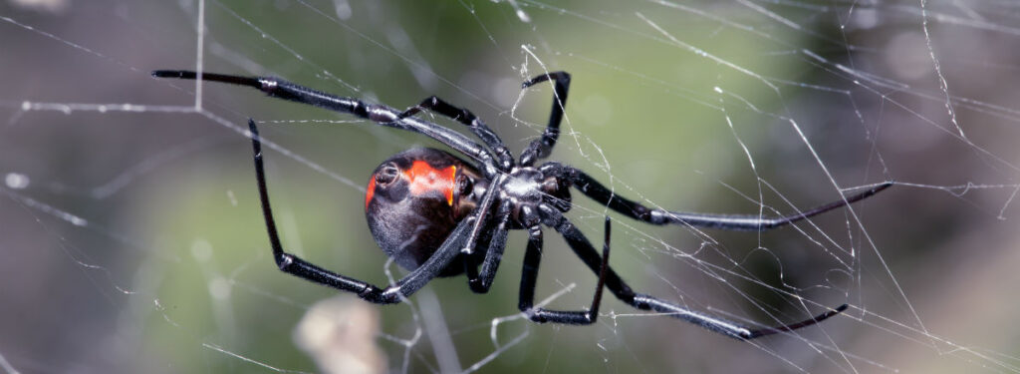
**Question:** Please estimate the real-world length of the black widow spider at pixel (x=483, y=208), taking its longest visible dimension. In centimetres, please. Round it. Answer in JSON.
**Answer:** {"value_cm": 4}

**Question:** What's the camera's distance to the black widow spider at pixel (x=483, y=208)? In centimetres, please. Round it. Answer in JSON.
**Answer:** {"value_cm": 4}

